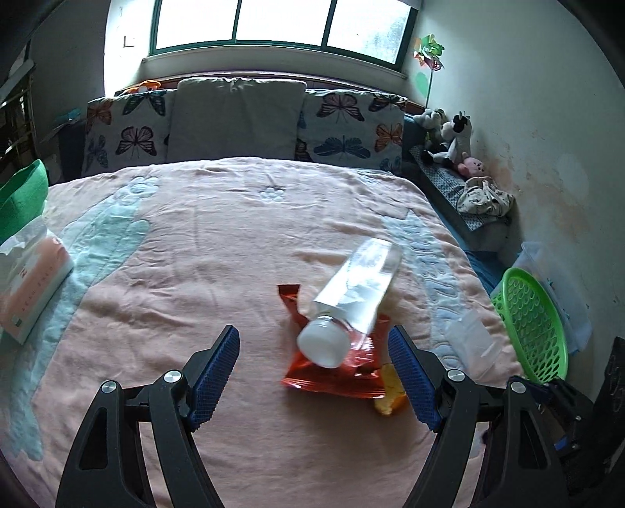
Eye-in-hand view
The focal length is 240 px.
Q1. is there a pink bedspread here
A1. yep

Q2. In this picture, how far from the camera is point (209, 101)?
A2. 780 mm

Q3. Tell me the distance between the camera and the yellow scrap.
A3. 176 mm

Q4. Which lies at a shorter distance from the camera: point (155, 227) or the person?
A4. person not found

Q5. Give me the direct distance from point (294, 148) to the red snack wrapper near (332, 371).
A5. 1014 mm

